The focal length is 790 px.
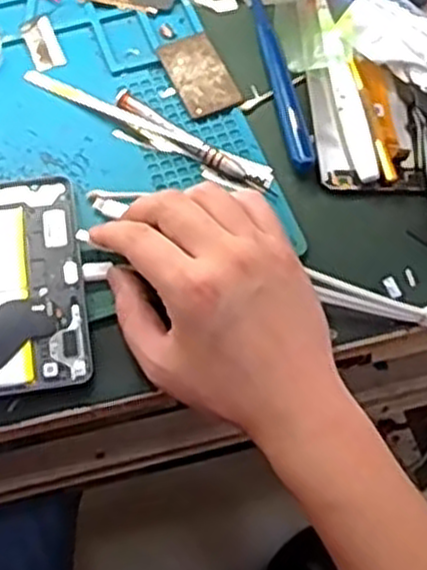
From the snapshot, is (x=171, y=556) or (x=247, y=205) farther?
(x=171, y=556)

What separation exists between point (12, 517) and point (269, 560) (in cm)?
57.4

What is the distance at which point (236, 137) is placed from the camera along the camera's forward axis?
489mm

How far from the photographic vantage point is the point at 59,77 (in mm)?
504

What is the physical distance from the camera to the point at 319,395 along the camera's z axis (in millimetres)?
392

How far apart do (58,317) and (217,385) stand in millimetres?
97

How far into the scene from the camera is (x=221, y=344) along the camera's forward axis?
1.256 feet

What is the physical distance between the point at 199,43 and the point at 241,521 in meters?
0.75

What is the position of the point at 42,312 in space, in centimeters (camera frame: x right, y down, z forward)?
(-9.2, 1.4, 42.7)

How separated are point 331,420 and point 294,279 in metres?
0.07

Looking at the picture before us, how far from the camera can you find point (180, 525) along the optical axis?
1.08 m

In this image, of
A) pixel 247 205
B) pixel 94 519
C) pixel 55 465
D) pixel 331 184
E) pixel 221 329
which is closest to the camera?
pixel 221 329

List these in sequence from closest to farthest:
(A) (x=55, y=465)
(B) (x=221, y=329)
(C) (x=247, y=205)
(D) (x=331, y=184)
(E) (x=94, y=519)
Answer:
(B) (x=221, y=329) < (C) (x=247, y=205) < (D) (x=331, y=184) < (A) (x=55, y=465) < (E) (x=94, y=519)

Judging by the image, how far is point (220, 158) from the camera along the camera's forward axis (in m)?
0.47

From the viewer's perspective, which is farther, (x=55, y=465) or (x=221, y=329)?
(x=55, y=465)

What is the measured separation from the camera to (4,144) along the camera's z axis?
18.84 inches

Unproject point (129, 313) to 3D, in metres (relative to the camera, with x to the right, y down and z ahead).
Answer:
(-0.044, 0.014, 0.416)

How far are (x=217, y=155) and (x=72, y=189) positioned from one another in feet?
0.29

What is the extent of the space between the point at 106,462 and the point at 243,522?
58.7 cm

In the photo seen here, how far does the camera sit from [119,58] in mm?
510

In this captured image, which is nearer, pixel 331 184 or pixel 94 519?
pixel 331 184

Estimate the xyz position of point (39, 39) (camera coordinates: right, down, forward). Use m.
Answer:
(-0.116, -0.163, 0.509)

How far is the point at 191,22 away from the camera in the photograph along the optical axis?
52.8 centimetres
